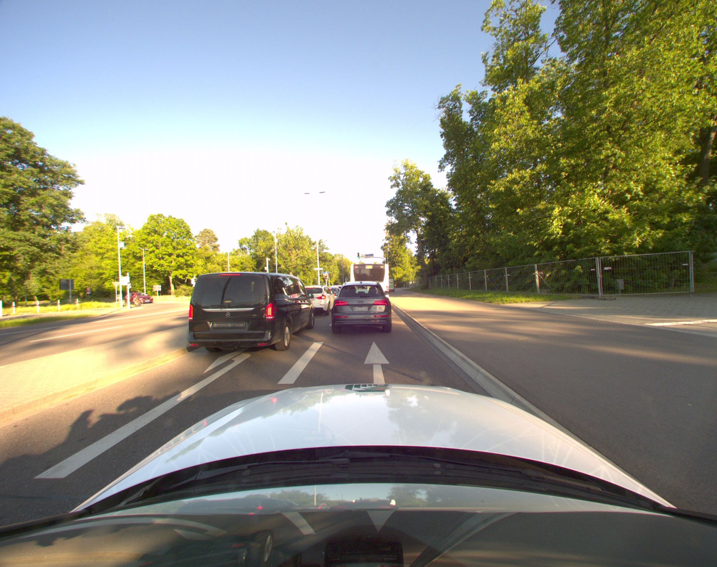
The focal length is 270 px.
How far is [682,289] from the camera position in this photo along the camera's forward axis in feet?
48.1

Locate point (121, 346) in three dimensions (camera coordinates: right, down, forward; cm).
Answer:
(-589, 154, 653)

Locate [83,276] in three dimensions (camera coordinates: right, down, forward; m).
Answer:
(-70.02, -1.28, 67.10)

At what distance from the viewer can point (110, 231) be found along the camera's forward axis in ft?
230

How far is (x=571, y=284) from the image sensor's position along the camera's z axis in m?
14.8

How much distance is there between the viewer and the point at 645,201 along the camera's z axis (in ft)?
51.4

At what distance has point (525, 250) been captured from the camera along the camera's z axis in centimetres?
1928

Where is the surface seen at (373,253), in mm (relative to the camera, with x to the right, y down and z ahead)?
(1377, -3842, 37003)

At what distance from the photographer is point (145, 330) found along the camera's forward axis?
996 cm

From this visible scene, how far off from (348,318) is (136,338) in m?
5.99

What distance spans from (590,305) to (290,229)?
66138mm

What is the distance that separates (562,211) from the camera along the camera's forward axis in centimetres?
1699

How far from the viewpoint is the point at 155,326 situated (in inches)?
431

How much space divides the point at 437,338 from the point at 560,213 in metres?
14.8

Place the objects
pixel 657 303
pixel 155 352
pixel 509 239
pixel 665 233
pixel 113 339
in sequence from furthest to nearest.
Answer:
pixel 509 239 → pixel 665 233 → pixel 657 303 → pixel 113 339 → pixel 155 352

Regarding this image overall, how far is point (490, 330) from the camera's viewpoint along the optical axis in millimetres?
7126

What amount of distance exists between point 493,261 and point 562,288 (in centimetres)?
795

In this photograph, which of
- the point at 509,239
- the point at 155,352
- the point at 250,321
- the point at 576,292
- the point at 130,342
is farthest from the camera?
the point at 509,239

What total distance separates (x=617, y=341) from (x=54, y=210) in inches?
1756

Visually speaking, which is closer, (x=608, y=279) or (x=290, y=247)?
(x=608, y=279)

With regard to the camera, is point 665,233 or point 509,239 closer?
point 665,233

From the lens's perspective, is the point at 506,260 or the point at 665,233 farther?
the point at 506,260

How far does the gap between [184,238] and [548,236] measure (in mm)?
77936
